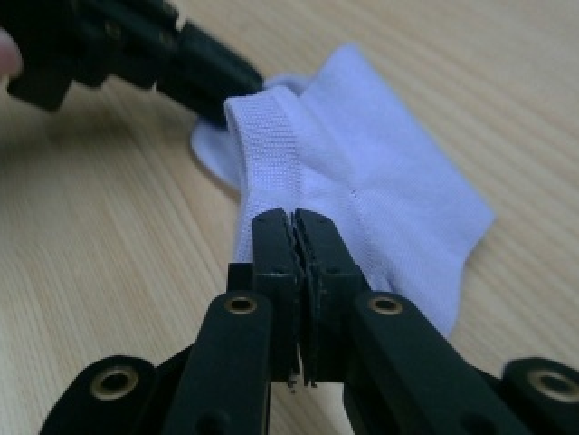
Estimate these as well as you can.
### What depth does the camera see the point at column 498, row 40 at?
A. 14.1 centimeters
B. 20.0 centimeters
B. 20.0 centimeters

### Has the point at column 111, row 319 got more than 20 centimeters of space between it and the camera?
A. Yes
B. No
B. No

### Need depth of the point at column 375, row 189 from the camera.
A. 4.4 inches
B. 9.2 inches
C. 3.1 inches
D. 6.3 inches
A. 4.4 inches

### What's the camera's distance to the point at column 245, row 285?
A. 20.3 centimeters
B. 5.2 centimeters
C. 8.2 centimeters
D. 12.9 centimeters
C. 8.2 centimeters

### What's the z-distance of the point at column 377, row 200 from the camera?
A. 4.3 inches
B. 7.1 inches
A. 4.3 inches

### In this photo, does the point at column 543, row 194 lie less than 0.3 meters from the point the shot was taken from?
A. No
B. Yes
B. Yes

